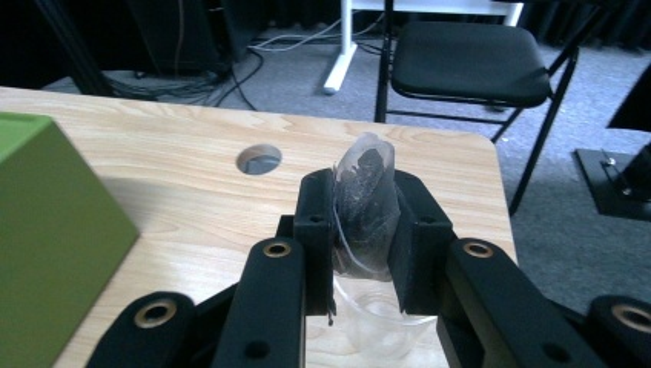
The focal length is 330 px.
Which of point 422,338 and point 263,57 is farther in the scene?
point 263,57

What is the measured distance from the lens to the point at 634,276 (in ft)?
2.985

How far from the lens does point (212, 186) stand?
339 mm

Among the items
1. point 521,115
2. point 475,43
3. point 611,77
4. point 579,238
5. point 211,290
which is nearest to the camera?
point 211,290

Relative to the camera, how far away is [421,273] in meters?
0.079

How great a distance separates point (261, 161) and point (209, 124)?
88mm

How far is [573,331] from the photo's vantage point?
5.0 centimetres

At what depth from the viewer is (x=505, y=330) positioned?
50 millimetres

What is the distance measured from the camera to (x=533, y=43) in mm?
867

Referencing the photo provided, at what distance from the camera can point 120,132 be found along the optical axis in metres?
0.411

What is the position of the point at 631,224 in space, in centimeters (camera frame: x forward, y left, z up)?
(102.0, -94.4, -12.6)

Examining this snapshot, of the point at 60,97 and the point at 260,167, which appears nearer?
the point at 260,167

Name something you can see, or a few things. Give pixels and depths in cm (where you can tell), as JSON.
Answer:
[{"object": "black chair", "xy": [469, 57], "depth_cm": 83.3}, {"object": "small clear packet", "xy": [364, 203]}]

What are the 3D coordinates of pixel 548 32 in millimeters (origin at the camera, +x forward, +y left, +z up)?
(1794, -1214, 818)

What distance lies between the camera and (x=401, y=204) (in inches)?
3.41

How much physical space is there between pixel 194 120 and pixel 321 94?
3.868 feet

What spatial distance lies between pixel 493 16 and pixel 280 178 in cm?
169.8

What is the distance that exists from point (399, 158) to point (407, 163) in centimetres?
1.0
